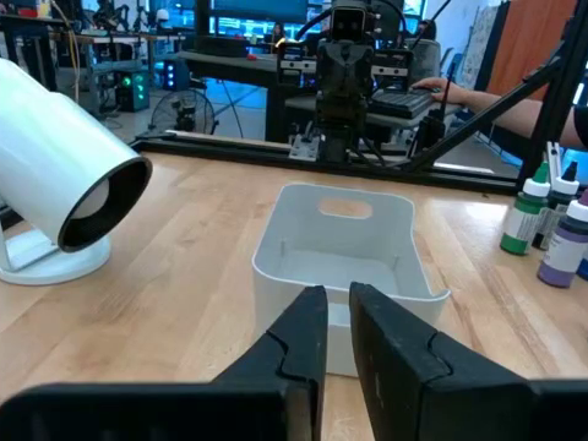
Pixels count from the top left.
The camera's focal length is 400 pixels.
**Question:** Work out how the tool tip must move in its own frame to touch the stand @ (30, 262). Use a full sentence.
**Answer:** Measured from the fingertips in the tool frame, the stand @ (30, 262) lies 0.264 meters to the left, 0.105 meters down and 0.240 meters forward.

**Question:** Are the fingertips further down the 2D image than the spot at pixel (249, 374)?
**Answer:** No.

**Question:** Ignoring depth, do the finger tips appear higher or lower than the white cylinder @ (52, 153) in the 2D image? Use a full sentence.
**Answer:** In the 2D image, the finger tips appear lower than the white cylinder @ (52, 153).

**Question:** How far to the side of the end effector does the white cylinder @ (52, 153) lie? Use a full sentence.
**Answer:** The sideways correction needed to align the end effector with the white cylinder @ (52, 153) is 0.208 meters to the left.

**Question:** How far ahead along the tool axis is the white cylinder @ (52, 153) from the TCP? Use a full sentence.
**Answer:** The white cylinder @ (52, 153) lies ahead of the gripper tips, along the gripper axis, by 0.218 meters.

